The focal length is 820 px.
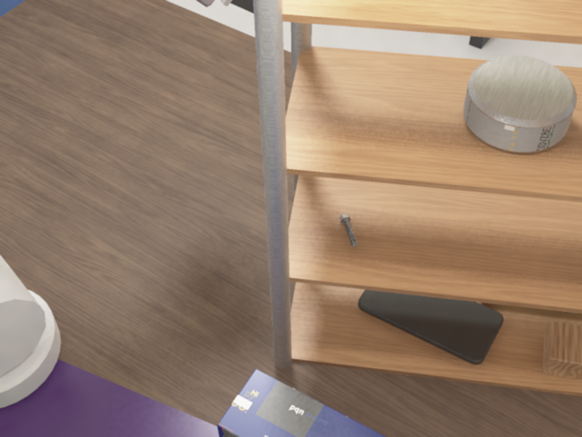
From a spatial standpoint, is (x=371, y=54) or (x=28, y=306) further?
(x=28, y=306)

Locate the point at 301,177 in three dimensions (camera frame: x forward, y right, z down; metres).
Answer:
(0.830, 0.011, -0.042)

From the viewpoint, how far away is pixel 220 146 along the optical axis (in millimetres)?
1073

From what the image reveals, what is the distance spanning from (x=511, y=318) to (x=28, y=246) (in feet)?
1.847

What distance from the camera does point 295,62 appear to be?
0.743 meters

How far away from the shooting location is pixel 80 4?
1281mm

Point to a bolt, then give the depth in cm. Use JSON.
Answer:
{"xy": [348, 226], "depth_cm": 77.8}

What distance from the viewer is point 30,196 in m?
1.022

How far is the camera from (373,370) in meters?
0.855

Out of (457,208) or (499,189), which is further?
(457,208)

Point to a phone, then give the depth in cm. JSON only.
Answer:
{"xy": [438, 321], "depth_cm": 87.8}

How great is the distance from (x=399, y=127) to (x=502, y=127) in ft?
0.275

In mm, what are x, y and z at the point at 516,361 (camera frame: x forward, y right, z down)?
(854, 236, 150)

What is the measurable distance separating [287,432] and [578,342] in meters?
0.348

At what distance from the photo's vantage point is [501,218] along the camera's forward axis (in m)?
0.791

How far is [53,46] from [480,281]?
77.2cm

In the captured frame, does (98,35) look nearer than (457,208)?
No

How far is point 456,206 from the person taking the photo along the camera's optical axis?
31.59 inches

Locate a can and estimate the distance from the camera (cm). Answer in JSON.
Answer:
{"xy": [519, 103], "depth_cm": 63.2}

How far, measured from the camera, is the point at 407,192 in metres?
0.815
